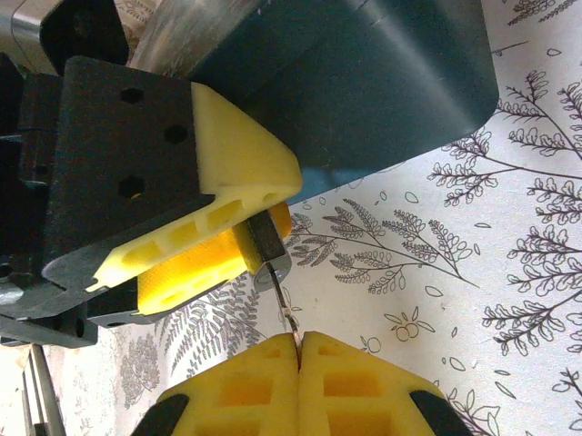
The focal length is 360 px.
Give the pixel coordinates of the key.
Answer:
(284, 305)

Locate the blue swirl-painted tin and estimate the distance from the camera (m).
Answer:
(364,82), 0.093 m

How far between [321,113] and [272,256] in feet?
0.147

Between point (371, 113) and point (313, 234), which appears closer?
point (371, 113)

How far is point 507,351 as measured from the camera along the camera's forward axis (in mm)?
101

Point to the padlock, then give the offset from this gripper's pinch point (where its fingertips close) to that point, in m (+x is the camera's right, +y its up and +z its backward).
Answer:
(267, 247), offset (-0.009, 0.027, -0.009)

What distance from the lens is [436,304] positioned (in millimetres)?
120

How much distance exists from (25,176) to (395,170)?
0.124 meters

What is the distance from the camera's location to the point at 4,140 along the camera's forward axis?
88mm

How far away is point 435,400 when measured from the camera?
0.061 meters

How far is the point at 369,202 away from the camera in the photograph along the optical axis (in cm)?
15.3

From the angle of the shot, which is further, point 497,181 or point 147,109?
point 497,181

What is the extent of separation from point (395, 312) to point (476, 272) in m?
0.032

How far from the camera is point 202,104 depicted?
3.64 inches

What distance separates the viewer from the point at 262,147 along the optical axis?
0.333ft

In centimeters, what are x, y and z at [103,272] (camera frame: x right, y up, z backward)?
(-4.5, -1.3, -8.4)

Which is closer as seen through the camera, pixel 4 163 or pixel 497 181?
pixel 4 163

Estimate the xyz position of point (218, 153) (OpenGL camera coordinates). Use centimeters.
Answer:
(-1.9, 1.6, -8.8)

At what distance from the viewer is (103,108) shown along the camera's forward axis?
0.287ft

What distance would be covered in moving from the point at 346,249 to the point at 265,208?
0.201 feet
